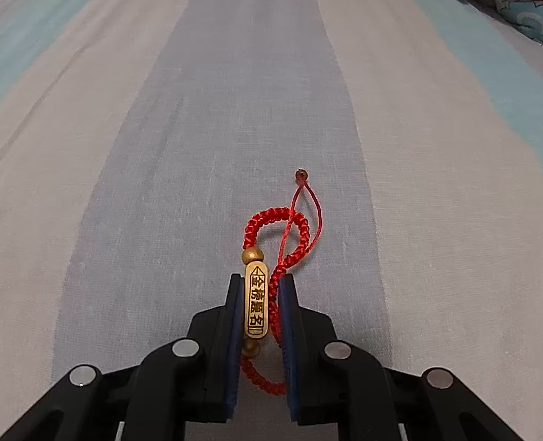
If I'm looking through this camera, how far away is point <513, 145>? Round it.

Depth: 8 in.

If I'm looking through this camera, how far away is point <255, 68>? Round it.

Depth: 9 in.

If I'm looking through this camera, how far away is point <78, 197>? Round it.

Depth: 6 in.

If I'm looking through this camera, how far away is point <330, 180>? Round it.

Depth: 7 in.

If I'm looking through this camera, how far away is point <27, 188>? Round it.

Depth: 6 in.

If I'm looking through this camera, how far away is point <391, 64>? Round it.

Depth: 10 in.

